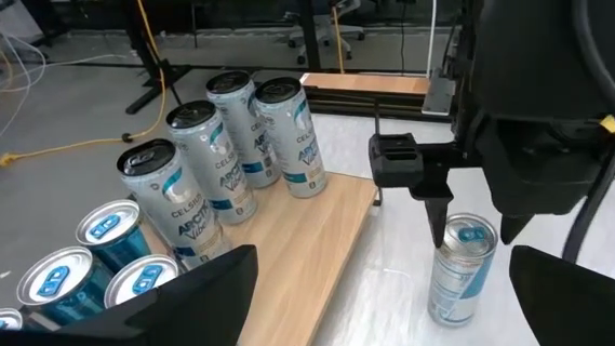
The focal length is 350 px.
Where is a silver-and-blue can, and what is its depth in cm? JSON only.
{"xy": [460, 269], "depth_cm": 30.5}
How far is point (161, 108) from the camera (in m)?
2.57
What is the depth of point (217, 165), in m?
0.39
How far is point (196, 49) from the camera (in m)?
3.34
